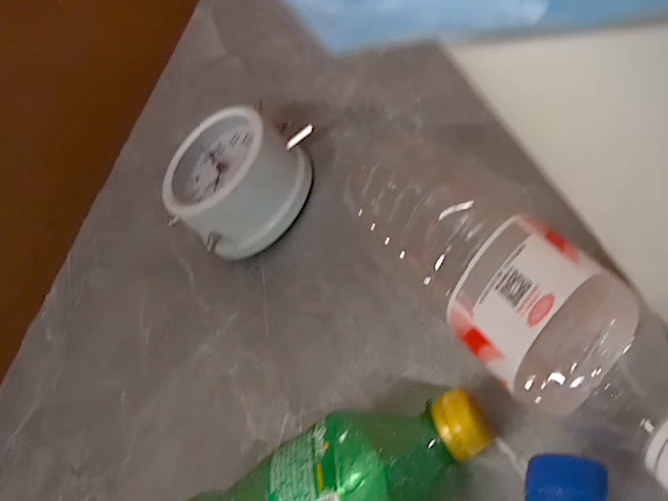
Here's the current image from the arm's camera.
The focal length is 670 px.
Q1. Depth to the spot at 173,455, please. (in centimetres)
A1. 44.6

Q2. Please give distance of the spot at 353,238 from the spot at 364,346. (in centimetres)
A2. 7.4

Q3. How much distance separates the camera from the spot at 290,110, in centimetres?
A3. 53.7

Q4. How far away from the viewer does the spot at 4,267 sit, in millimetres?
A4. 688

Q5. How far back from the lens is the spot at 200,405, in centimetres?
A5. 45.2

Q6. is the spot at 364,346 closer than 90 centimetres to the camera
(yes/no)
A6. Yes

